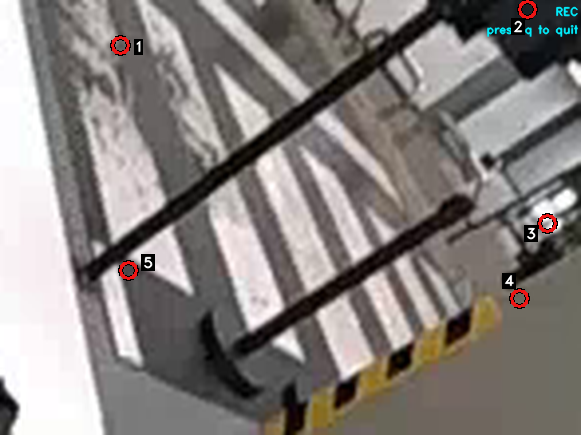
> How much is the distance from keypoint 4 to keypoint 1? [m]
2.15 m
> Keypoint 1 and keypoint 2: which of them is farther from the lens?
keypoint 1
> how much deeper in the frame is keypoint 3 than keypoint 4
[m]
5.15 m
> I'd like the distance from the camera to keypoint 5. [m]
2.50 m
